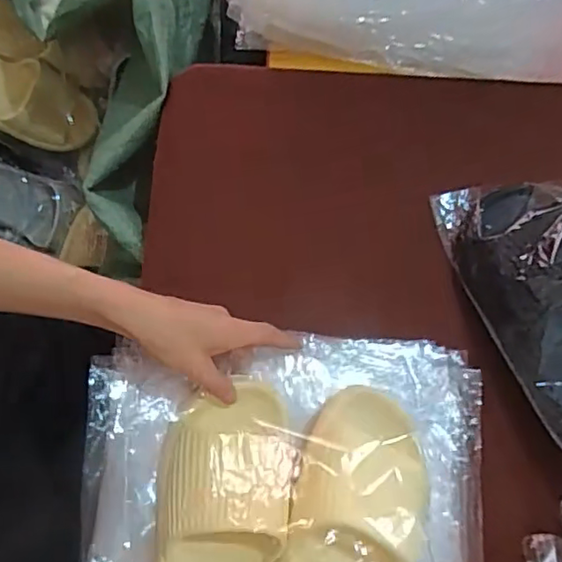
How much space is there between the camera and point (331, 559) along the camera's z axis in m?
0.439

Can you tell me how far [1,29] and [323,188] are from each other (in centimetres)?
54.5

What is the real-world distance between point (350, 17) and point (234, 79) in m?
0.148

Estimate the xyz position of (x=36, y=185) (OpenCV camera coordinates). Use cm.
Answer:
(-39.8, -15.1, 88.6)

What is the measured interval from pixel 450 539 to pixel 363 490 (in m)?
0.132

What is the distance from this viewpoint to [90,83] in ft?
2.896

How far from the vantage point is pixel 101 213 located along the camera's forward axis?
1.937ft

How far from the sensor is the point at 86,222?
87.5 centimetres

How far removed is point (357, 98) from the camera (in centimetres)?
62.2

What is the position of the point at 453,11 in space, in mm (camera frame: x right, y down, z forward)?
(173, -278, 654)

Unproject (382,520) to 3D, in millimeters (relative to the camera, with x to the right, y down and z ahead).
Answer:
(72, 180, 428)

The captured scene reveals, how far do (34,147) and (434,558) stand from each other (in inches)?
30.05

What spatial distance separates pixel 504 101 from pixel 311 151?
0.205 metres

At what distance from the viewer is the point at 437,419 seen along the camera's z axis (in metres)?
0.533

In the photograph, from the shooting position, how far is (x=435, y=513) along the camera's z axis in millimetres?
504

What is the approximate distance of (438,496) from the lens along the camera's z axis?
0.509m

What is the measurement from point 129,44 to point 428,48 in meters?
0.426

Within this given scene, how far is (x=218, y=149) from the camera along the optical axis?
62.9 centimetres
